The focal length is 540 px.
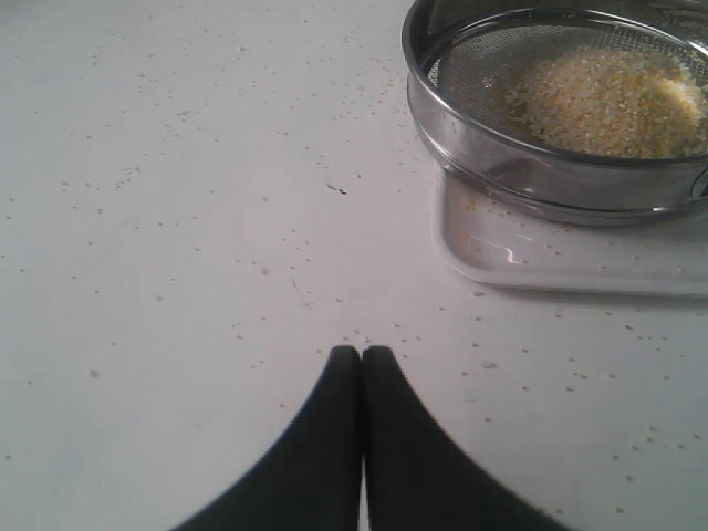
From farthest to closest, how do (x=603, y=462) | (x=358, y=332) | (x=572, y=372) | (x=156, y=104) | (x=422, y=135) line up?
(x=156, y=104) > (x=422, y=135) > (x=358, y=332) > (x=572, y=372) > (x=603, y=462)

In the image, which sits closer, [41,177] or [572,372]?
[572,372]

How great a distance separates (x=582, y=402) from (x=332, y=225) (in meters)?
0.151

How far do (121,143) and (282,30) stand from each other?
0.163 meters

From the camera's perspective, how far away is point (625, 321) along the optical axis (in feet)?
0.819

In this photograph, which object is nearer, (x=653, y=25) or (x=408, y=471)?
(x=408, y=471)

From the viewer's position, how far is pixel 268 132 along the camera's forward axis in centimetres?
36.0

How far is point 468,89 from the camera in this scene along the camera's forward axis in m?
0.348

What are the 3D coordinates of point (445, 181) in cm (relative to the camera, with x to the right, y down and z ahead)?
(5.3, -3.4, 30.9)

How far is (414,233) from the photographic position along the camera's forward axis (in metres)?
0.294

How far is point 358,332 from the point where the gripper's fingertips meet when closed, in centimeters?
13.8

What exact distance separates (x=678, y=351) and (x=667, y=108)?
0.457ft

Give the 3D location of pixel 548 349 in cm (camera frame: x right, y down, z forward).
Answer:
(8.7, 4.8, 24.4)

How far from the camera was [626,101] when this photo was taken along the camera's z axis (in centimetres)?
30.1

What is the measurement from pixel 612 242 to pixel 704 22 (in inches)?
7.09

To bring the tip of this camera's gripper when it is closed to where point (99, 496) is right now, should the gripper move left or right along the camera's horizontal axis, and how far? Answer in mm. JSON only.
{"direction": "left", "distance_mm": 102}

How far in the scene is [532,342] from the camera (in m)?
0.247

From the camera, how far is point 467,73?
0.358m

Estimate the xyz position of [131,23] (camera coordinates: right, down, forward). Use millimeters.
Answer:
(-190, -186, 472)

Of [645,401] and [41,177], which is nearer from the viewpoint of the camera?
[645,401]

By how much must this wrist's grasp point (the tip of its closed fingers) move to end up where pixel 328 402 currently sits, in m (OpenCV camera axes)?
(-0.006, -0.005, -0.029)

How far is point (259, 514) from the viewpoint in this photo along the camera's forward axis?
6.1 centimetres

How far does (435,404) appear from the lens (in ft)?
0.759

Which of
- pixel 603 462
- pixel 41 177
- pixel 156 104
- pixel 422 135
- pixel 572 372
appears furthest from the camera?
pixel 156 104

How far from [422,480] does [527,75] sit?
32.1 cm

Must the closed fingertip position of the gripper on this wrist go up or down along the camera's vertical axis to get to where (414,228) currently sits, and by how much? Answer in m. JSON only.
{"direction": "up", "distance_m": 0.039}

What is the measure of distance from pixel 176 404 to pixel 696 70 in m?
0.353
